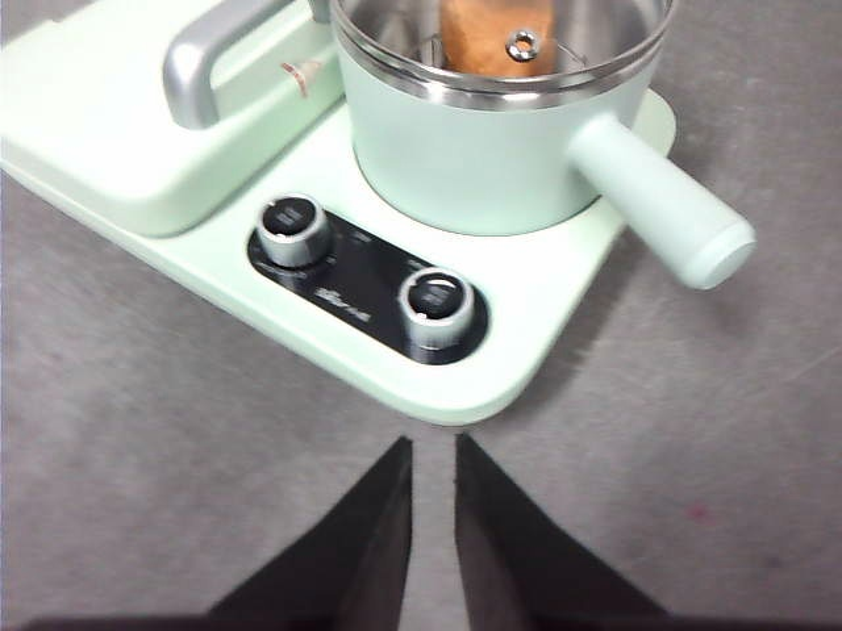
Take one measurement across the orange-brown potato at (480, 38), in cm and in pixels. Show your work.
Physical span ≈ 5.5 cm
Edges: (442, 38), (551, 38)
Span in the image = 551 − 442 = 109 px
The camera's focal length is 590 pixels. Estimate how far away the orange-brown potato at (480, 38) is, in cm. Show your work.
Depth = focal length × physical span / span in the image = 590 × 5.5 / 109 = 29.8 cm
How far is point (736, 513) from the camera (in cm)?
28.7
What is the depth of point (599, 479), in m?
0.296
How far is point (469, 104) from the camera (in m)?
0.244
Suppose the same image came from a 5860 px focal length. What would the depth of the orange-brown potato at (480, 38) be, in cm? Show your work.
Depth = focal length × physical span / span in the image = 5860 × 5.5 / 109 = 295.7 cm
